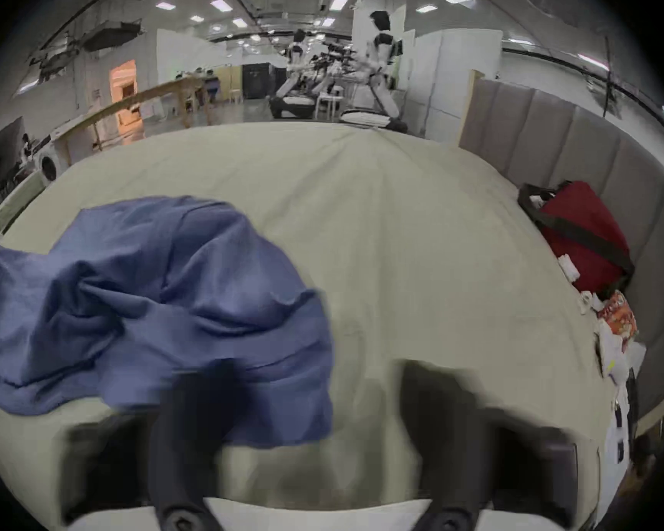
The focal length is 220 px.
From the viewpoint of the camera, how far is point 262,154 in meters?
0.378

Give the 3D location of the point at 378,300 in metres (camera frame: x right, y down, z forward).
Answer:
(0.036, 0.027, 0.167)

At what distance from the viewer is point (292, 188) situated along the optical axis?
10.96 inches

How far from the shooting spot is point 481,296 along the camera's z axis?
0.182 metres

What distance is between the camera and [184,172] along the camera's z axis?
307 mm

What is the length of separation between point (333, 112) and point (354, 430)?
3.284 meters

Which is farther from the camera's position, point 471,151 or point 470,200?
point 471,151

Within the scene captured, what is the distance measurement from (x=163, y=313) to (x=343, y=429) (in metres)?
0.183

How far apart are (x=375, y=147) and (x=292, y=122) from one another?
1.198 feet

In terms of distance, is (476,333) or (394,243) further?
(394,243)

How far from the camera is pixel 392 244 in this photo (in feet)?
0.715

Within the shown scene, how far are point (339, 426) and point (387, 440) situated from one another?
0.030 meters

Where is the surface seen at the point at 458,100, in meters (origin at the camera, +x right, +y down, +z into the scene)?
(1.463, -1.868, 1.735)

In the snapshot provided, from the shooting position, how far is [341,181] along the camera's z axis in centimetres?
31.3

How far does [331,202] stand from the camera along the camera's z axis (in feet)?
0.858

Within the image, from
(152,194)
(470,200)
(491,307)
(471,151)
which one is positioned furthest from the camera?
(471,151)

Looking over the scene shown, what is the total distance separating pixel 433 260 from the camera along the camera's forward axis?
0.209 metres

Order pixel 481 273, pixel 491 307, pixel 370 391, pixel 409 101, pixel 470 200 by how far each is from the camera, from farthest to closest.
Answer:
pixel 409 101
pixel 470 200
pixel 481 273
pixel 491 307
pixel 370 391

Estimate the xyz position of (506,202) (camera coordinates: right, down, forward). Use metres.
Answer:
(0.400, -0.143, 0.382)

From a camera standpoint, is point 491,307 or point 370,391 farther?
point 491,307

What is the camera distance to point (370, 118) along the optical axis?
1.802m

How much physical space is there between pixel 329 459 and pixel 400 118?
2545 millimetres

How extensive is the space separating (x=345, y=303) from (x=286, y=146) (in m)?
0.410
